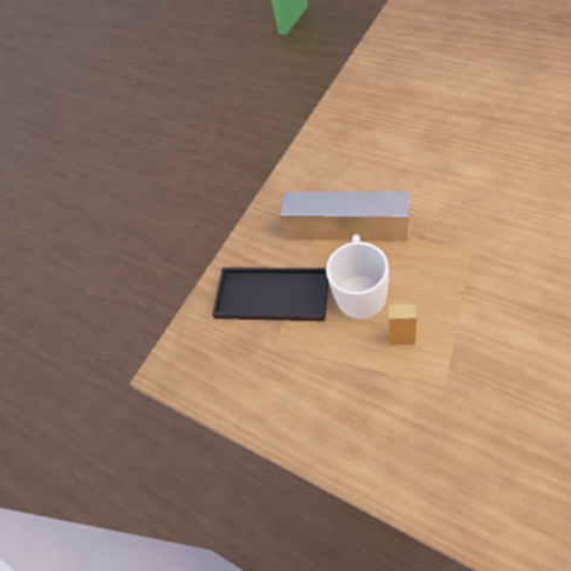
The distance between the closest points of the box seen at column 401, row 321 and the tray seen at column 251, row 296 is 10.0 cm.
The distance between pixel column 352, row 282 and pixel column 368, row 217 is 10.6 cm.
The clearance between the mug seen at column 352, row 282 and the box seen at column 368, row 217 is 3.0 cm.
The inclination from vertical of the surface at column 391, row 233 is 0°.
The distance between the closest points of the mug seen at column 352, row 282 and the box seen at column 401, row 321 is 3.1 cm.
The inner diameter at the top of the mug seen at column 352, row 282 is 8.1 cm.
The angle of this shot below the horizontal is 58°.
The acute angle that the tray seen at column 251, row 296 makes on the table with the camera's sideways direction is 7°.
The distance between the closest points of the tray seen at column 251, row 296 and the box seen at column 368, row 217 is 6.3 cm.
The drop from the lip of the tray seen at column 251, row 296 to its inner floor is 1.0 cm.
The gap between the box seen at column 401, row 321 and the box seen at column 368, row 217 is 16.1 cm.
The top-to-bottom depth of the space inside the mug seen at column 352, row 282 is 8.3 cm.
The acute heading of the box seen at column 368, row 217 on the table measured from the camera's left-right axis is 9°.
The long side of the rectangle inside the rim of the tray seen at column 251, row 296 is 17.0 cm.
